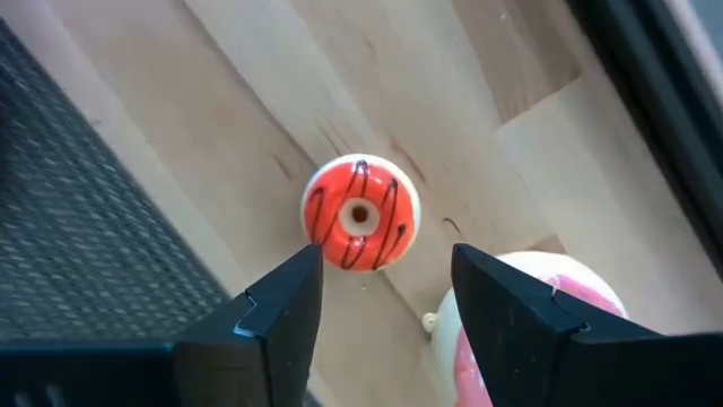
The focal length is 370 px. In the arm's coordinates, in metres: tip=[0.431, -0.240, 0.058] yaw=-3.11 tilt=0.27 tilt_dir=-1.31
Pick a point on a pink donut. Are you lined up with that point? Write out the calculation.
Pink donut: at (469, 379)
Going straight down, the gripper lands at: (392, 237)
Offset right in the image ≈ 0.032 m
Offset up in the image ≈ -0.058 m
Image right, in the arm's axes = (cos(yaw), sin(yaw)) = (cos(-3.11), sin(-3.11)) = (-1.000, -0.032)
Image up, in the arm's axes = (-sin(yaw), cos(yaw)) = (0.032, -1.000)
Move = offset right × image right + offset up × image up = 0.032 × (-1.000, -0.032) + (-0.058) × (0.032, -1.000) = (-0.034, 0.057) m
Target = tip + move = (0.431, -0.240) + (-0.034, 0.057) = (0.397, -0.183) m
Distance to move = √((-0.034)² + 0.057²) = 0.066 m
Lined up (within 0.02 m)? 0.066 ≥ 0.02, so no
